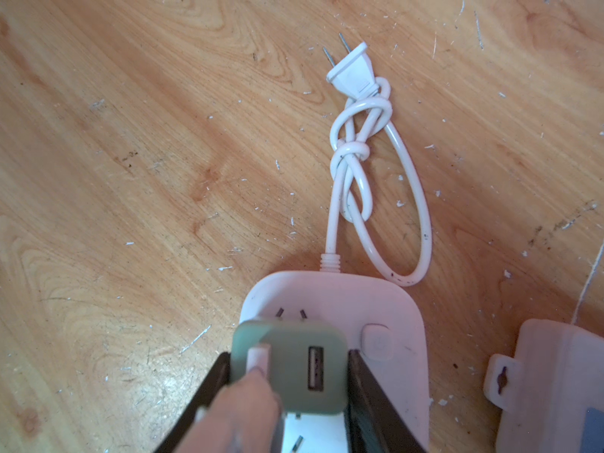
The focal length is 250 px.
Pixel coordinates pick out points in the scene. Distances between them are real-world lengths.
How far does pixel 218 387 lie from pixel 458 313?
6.13 inches

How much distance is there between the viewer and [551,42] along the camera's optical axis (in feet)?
0.680

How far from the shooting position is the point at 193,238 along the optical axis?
16.8 centimetres

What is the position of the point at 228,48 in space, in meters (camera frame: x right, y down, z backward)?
(-0.059, -0.132, -0.194)

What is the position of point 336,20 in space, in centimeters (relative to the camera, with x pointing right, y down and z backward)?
(2.8, -15.6, -20.2)

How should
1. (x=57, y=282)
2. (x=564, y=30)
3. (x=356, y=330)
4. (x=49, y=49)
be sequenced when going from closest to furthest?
(x=356, y=330)
(x=57, y=282)
(x=49, y=49)
(x=564, y=30)

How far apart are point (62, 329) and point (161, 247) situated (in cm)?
7.6

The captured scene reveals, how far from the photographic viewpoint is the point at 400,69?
19.7 centimetres

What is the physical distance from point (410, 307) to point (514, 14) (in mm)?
242

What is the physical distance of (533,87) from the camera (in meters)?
0.200

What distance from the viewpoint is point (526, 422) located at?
0.466 ft

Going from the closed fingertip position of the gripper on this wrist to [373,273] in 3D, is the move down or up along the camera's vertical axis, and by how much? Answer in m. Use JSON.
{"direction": "up", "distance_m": 0.019}

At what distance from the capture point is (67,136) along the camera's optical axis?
17.6 cm

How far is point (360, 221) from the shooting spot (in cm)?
16.3

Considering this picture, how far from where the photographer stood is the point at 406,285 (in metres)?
0.160

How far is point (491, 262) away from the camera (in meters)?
0.176

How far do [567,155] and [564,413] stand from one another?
0.157m

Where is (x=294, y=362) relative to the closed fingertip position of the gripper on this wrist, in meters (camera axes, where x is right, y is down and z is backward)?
(0.004, -0.006, 0.012)

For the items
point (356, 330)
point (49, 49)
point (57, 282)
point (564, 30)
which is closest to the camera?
point (356, 330)

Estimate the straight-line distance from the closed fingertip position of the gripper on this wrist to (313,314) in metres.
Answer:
0.041

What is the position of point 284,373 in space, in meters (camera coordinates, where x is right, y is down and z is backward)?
(-0.006, 0.044, -0.083)

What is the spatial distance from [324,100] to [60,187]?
199 millimetres

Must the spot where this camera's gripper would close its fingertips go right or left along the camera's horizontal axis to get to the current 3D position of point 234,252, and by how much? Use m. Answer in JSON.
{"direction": "left", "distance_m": 0.039}

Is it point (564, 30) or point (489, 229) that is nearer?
point (489, 229)

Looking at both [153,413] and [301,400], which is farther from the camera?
[153,413]

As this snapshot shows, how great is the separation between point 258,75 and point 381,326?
0.183 meters

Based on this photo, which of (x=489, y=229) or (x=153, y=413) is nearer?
(x=153, y=413)
